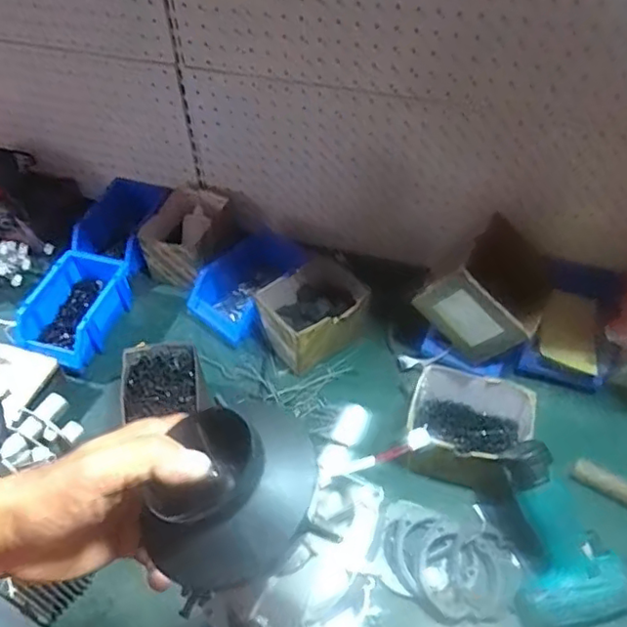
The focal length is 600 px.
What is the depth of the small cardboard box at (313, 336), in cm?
92.1
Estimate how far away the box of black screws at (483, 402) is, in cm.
78.4
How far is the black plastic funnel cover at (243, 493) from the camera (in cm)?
31.6
